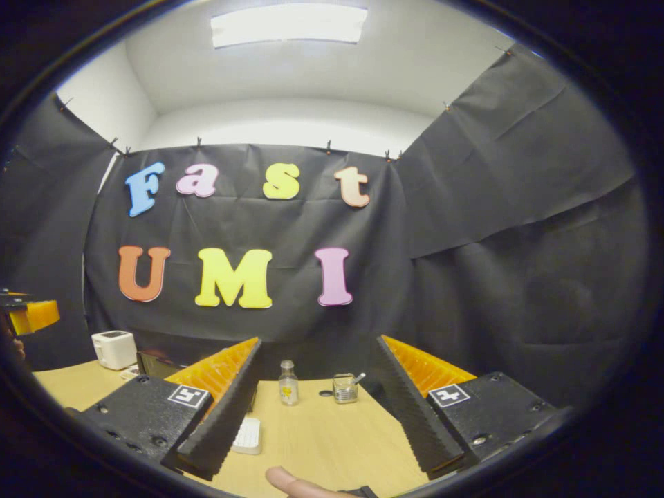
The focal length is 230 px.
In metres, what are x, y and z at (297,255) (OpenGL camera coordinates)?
(-0.160, -0.035, -1.032)

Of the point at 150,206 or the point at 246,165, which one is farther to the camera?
the point at 246,165

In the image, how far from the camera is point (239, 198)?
1.058 m

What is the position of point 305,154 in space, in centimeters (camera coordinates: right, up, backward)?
(-15.3, 65.3, -123.1)

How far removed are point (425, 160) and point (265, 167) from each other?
35.34 inches

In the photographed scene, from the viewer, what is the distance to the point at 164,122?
1.446 m

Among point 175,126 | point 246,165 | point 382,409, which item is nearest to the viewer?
point 382,409

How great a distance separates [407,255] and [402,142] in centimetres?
150.8

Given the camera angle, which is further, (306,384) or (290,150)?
(290,150)

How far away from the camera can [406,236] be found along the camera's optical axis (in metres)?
1.147

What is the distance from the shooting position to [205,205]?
99.2 cm

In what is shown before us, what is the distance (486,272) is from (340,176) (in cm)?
95.3

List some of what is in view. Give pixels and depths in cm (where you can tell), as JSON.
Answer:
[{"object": "wire mesh cup", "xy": [344, 387]}, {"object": "small bottle", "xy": [287, 382], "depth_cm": 55.7}, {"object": "oven", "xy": [155, 362]}]

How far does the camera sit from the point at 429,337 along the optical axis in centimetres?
87.5

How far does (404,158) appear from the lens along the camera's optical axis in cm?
124.9

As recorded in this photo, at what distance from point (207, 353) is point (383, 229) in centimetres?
111.8

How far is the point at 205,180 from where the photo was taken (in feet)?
3.327

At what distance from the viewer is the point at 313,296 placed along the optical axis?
984 millimetres
